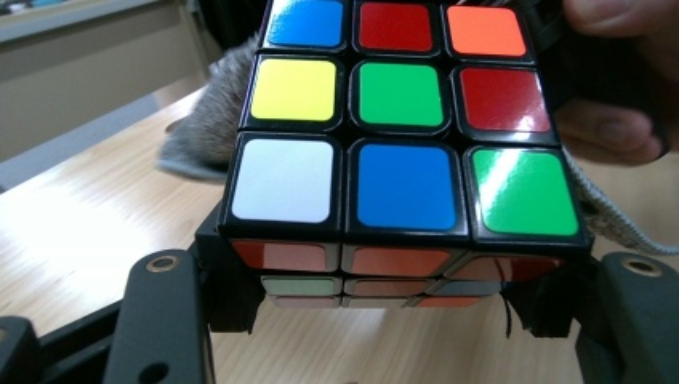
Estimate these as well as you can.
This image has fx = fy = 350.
Q1. Does the spot at pixel (x=418, y=250) appear deeper in the image than the spot at pixel (x=247, y=338)?
Options: Yes | No
A1. No

Q2. Give me the depth of the spot at pixel (x=537, y=164).
Options: 2.3 cm | 4.8 cm | 7.0 cm | 3.4 cm
A2. 7.0 cm

Q3. Estimate, in the real 3D scene, the distance from the spot at pixel (x=247, y=338) to the spot at pixel (x=295, y=242).
Options: 16.0 cm | 29.2 cm
A3. 16.0 cm

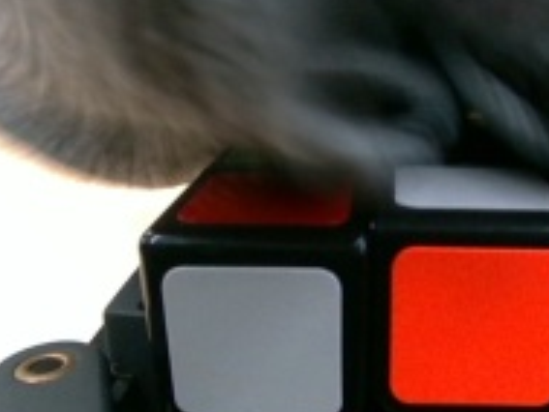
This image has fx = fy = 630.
Q4. Does the spot at pixel (x=4, y=158) appear deeper in the image than the spot at pixel (x=515, y=44)?
Options: Yes | No
A4. Yes

Q5. Give me the depth of the spot at pixel (x=530, y=65).
Options: 11.1 cm | 16.6 cm | 5.0 cm | 7.4 cm
A5. 7.4 cm

Q6. Estimate, in the real 3D scene, the distance from the spot at pixel (x=530, y=65) to the spot at pixel (x=108, y=195).
Options: 8.0 cm | 4.1 cm | 15.5 cm | 30.1 cm
A6. 30.1 cm

